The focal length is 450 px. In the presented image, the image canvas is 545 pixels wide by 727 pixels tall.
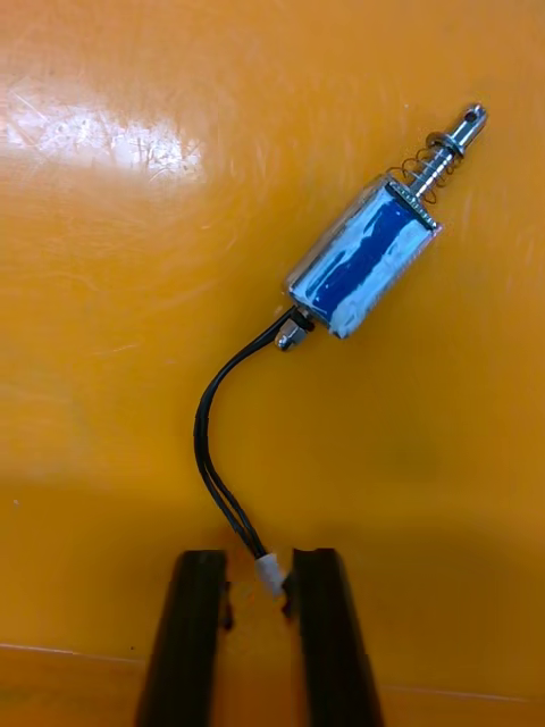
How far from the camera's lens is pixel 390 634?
12.3 cm

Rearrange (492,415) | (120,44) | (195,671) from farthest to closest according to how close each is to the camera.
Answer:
(492,415) → (120,44) → (195,671)

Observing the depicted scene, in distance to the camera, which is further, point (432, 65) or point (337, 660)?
point (432, 65)

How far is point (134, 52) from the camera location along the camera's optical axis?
0.090 metres

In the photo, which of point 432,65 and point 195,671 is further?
point 432,65

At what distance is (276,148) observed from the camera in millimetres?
95

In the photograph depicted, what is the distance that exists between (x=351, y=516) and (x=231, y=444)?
1.45 inches

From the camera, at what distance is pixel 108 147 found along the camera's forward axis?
0.093 m

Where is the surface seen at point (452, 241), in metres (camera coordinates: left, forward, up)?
(-0.043, 0.101, 0.025)

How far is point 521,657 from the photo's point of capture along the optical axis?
0.126m

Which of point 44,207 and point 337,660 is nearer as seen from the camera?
point 337,660

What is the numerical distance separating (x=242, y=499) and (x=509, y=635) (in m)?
0.087

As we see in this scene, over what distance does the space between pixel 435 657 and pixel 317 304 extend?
109 millimetres

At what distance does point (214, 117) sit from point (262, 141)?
1.1cm

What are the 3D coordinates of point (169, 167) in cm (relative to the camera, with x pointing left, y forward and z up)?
(2.0, 9.5, 4.0)

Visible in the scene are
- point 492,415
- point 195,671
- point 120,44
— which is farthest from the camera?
point 492,415

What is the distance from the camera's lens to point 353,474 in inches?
4.42

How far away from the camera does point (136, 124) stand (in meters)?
0.093

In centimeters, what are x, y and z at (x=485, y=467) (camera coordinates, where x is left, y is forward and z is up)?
(-5.7, 11.3, -2.9)

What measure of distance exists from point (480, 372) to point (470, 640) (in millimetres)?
78

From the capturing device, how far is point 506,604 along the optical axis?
12.2 cm

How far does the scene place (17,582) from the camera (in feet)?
0.376

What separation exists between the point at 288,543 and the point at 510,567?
0.061m
